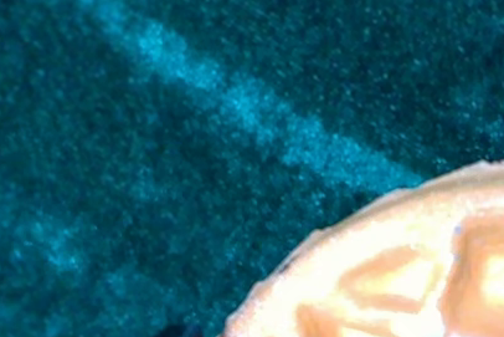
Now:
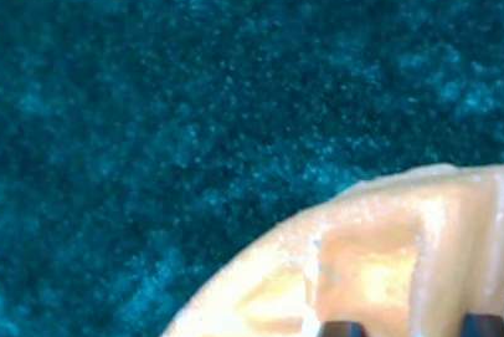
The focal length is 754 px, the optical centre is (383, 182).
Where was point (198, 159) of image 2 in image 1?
hidden
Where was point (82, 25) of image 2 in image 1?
[176, 104]
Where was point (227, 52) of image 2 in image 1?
[332, 121]
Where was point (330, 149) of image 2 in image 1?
hidden
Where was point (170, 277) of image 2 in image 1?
out of view
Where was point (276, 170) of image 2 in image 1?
hidden
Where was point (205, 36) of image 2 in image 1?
[306, 105]
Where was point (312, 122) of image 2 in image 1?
hidden
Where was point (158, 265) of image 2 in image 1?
out of view
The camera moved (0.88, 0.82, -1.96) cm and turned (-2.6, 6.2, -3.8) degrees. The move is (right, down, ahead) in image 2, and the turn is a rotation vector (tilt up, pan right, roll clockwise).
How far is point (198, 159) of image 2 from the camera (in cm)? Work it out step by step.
Same point in image 1: hidden, so can't triangulate
Depth by eye ≈ 16.6 cm
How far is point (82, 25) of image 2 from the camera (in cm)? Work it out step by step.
Same point in image 1: (176, 104)
Lens distortion: small
Corrected for the turn = (176, 104) rotated by (2.6, -6.2, 3.8) degrees = (91, 49)
Shift in y = 49 − 25 = 24 px
Pixels from centre = 49 − 182 = -133 px
Depth = (focal length × move down − pixels from centre × move ahead) / shift = (754 × 0.82 − (-133) × (-1.96)) / 24 = (618.28 − 260.68) / 24 = 357.6 / 24 = 14.9 cm
